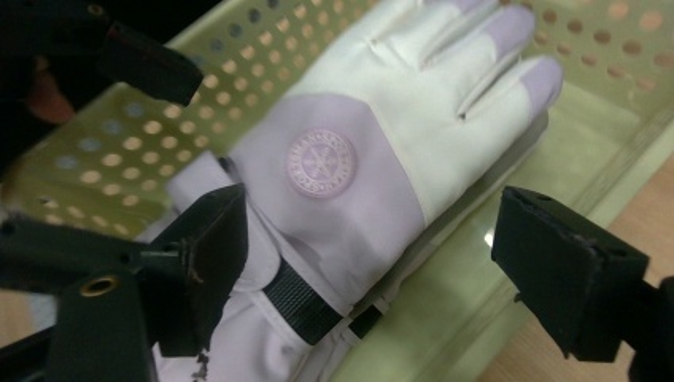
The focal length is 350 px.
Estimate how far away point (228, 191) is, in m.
0.091
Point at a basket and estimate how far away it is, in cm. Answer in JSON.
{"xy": [88, 180], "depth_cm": 19.6}
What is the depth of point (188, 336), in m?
0.067
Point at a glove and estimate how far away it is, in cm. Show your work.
Position in the image: (415, 101)
Endpoints: (274, 108), (413, 238)
Size in pixels = √((413 - 274)² + (238 - 108)²) = 190 px
True size ≈ 8.6 cm
Depth = focal length × true size / size in pixels = 350 × 8.6 / 190 = 15.8 cm
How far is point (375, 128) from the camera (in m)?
0.144
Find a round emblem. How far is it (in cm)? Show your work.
Position in the image: (321, 159)
Endpoints: (288, 163), (353, 163)
Size in pixels = 353 - 288 = 65 px
True size ≈ 2.7 cm
Depth = focal length × true size / size in pixels = 350 × 2.7 / 65 = 14.5 cm
